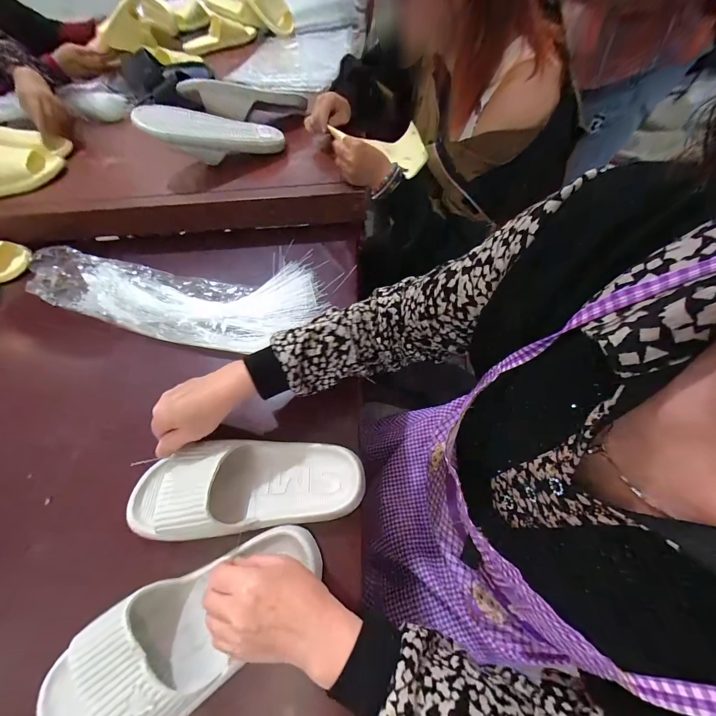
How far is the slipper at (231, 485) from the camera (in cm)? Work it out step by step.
Opposite edges: (128, 499), (364, 469)
Real size parallel to the image plane ≈ 27.9 cm
Size in pixels = √((364 - 128)² + (499 - 469)²) = 238 px
Focal length ≈ 310 px
Depth = focal length · real size / size in pixels = 310 · 27.9 / 238 = 36.3 cm
